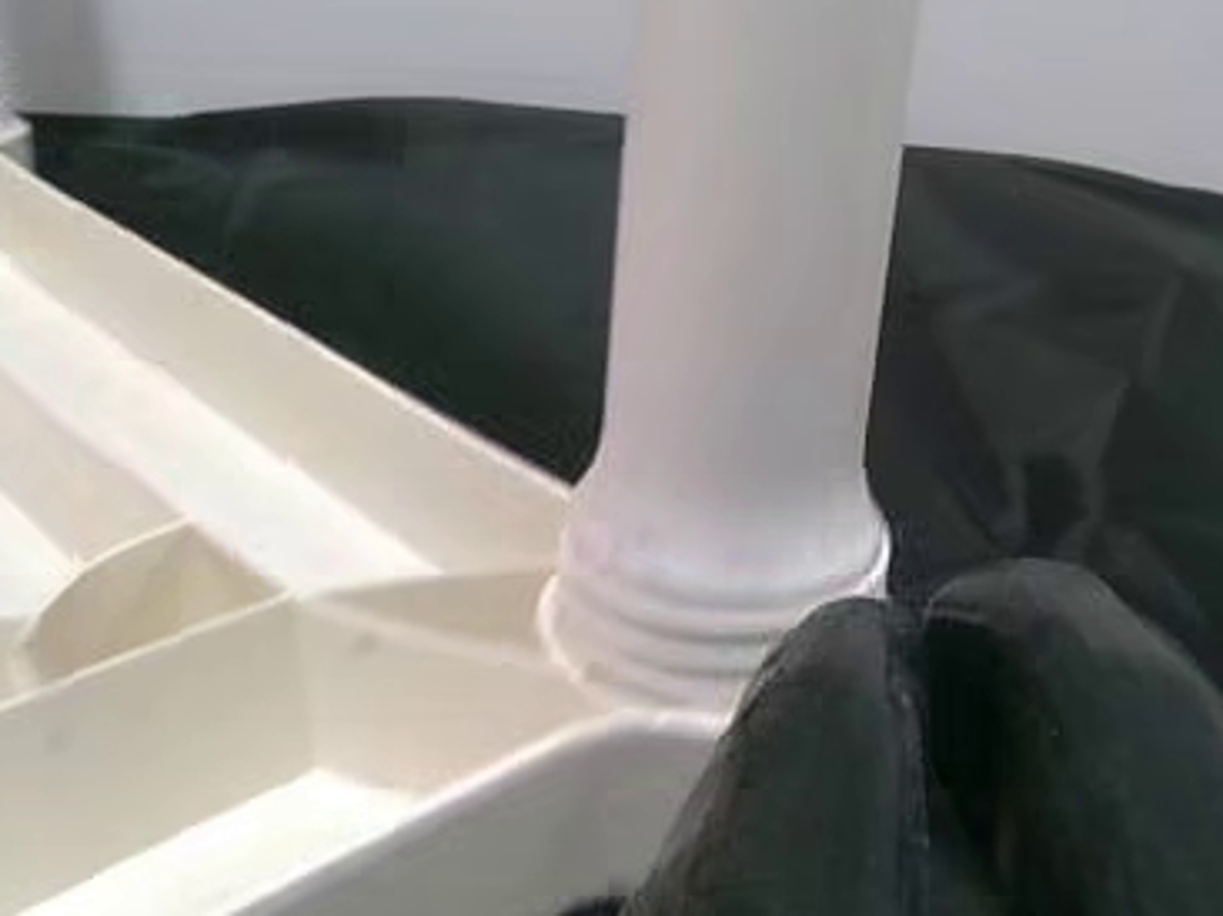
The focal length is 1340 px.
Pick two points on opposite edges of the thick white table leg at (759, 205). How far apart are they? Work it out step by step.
True size ~ 3.3 cm
Endpoints: (623, 188), (892, 222)
Size in pixels = sqrt((892 - 623)**2 + (222 - 188)**2) = 271 px
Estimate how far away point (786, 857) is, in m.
0.064
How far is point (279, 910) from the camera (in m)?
0.150
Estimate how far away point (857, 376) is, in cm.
17.2
